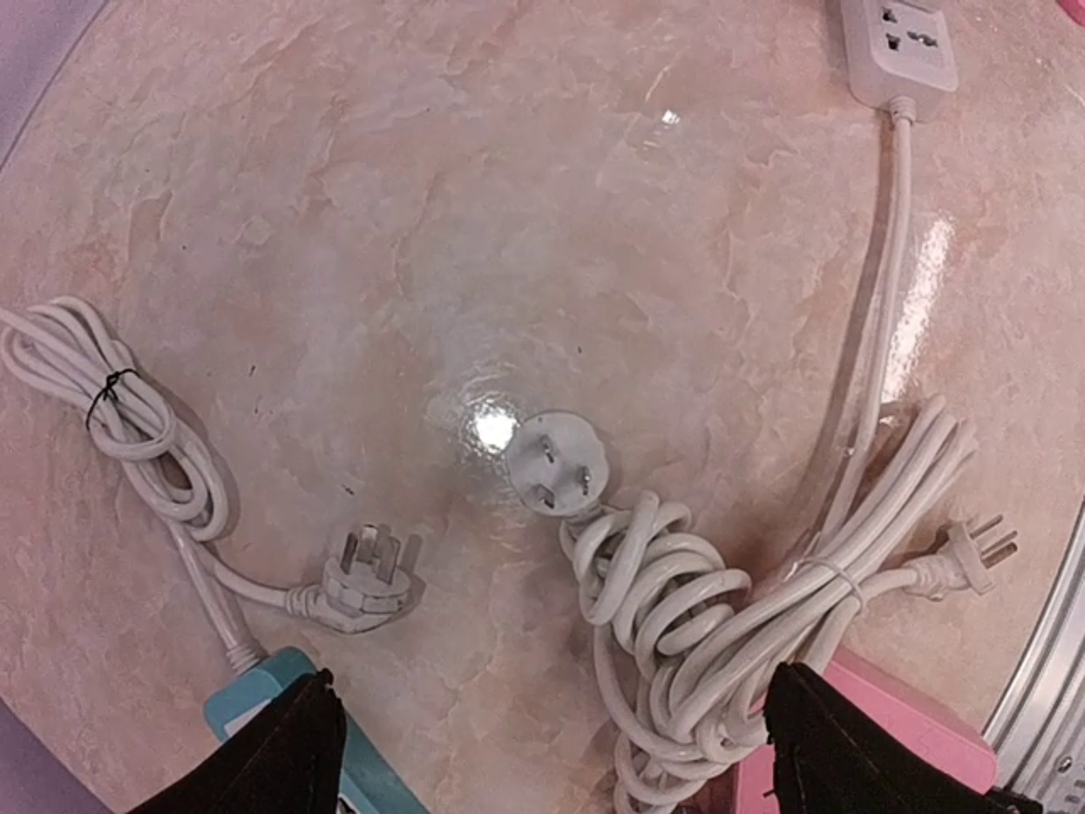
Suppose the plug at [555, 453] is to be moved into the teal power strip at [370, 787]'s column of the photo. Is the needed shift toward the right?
no
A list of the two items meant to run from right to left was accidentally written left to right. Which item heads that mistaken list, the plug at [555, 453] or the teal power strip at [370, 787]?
the teal power strip
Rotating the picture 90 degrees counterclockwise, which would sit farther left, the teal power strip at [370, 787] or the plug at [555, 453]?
the plug
